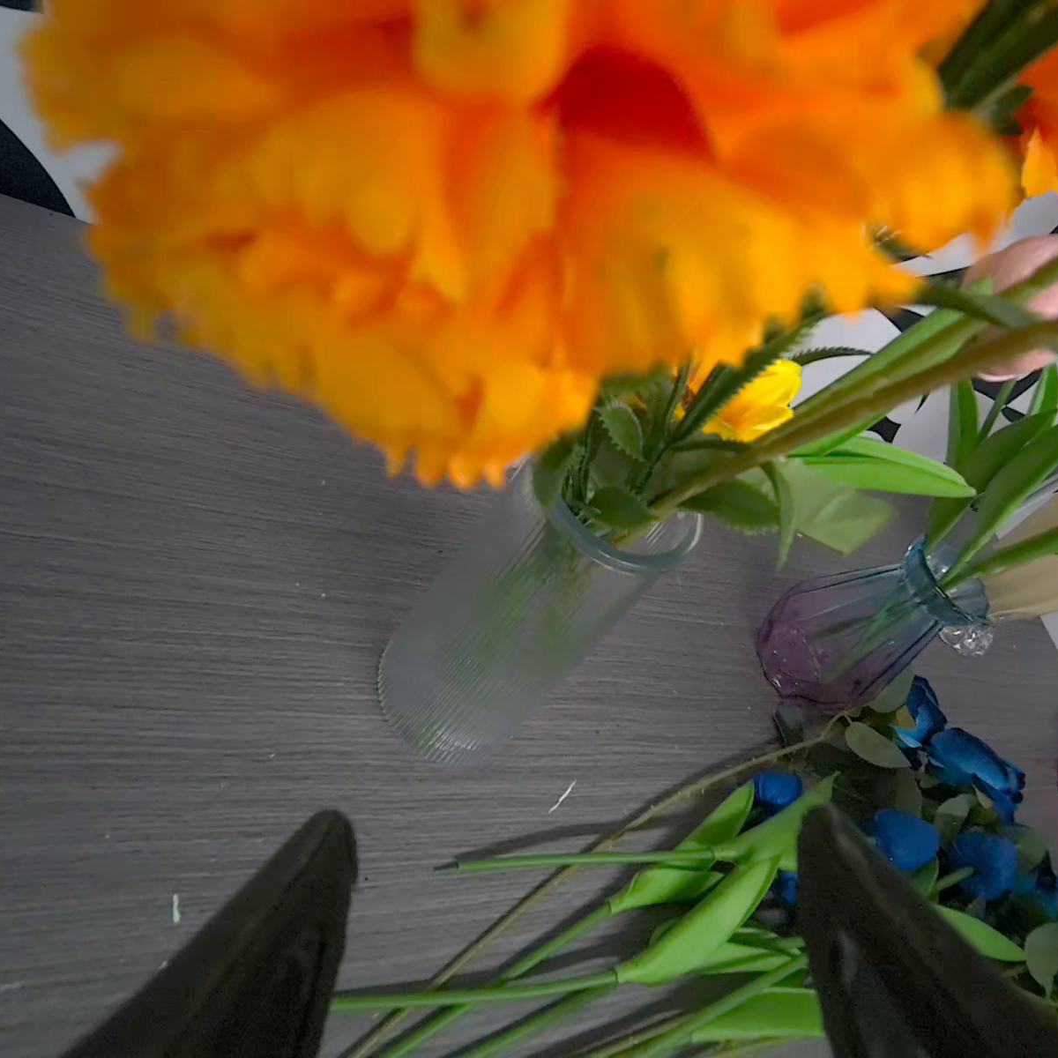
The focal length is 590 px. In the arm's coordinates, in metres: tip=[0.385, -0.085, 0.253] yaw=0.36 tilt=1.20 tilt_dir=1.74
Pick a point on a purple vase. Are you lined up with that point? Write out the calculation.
Purple vase: pixel (851, 626)
Where the gripper would land if it went straight down: (329, 961)
Gap right in the image: about 0.286 m
Gap up in the image: about 0.175 m
Image right, in the arm's axes = (cos(yaw), sin(yaw)) = (cos(0.36), sin(0.36)) = (0.936, 0.352)
Image up, in the arm's axes = (-sin(yaw), cos(yaw)) = (-0.352, 0.936)
Move = gap right * image right + gap up * image up = 0.286 * (0.936, 0.352) + 0.175 * (-0.352, 0.936) = (0.206, 0.264) m
Goal = tip + move = (0.385, -0.085) + (0.206, 0.264) = (0.591, 0.179) m
Length of the move = sqrt(0.206^2 + 0.264^2) = 0.335 m
Lined up (within 0.02 m)? 0.335 >= 0.02, so no
